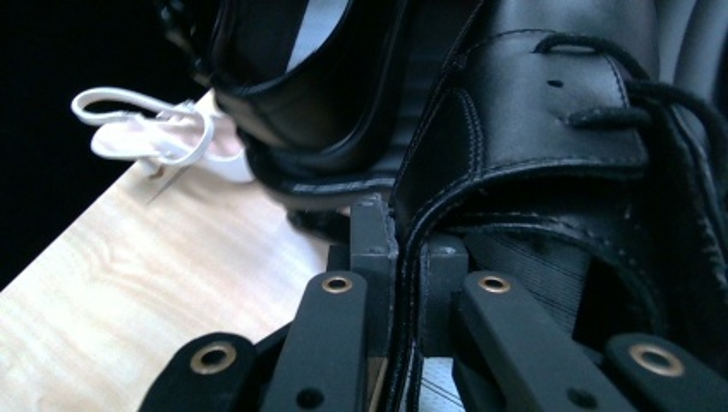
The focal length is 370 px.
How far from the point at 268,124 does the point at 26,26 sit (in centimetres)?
97.6

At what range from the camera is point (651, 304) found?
0.080 metres

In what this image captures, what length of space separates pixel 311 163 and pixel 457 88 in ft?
0.441

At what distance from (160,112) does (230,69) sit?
0.249m

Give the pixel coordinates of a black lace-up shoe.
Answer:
(550, 172)

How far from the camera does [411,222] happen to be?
0.281 ft

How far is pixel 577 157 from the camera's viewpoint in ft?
0.248

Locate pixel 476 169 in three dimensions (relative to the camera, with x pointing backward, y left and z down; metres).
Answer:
(-0.079, -0.024, -0.008)

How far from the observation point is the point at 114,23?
0.876 metres

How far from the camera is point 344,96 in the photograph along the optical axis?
7.41 inches

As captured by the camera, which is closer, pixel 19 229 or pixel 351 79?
pixel 351 79

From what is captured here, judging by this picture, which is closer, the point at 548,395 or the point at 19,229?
the point at 548,395

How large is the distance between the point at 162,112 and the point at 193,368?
401 millimetres

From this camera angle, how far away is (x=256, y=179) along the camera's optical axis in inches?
10.14

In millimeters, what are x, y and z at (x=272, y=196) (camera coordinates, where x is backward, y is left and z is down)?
(-254, 62, -6)

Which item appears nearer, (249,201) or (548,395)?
(548,395)

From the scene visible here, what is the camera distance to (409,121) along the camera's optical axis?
0.233m

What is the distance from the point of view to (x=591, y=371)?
50 millimetres
